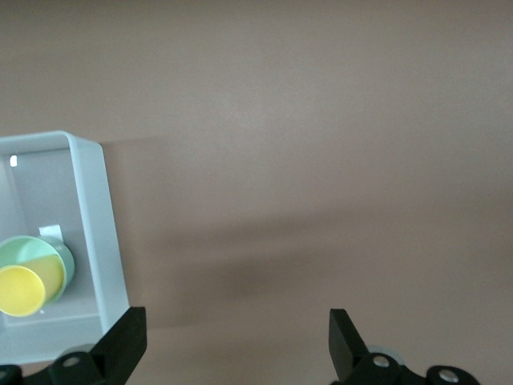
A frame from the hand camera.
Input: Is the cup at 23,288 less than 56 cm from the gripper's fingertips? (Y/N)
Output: Y.
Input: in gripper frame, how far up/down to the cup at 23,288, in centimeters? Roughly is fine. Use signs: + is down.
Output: 9
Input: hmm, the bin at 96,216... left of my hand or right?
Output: left
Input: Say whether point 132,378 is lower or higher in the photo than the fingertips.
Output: Lower.
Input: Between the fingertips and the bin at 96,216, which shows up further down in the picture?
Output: The fingertips.
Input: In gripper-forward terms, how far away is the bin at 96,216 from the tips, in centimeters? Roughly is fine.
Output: 28
